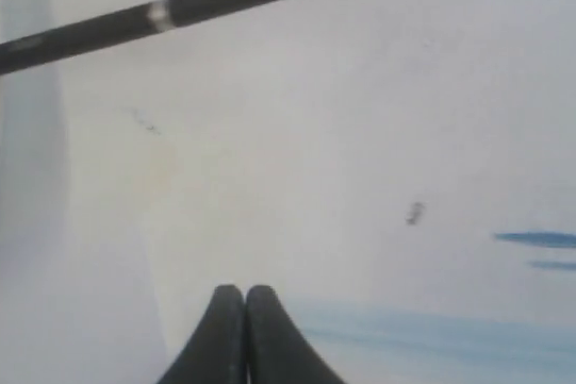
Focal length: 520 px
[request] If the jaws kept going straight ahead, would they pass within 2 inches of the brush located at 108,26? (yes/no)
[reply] No.
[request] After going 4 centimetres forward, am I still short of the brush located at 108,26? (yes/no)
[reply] Yes.
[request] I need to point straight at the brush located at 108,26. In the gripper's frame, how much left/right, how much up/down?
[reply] 1.6 inches to the left and 2.5 inches up.
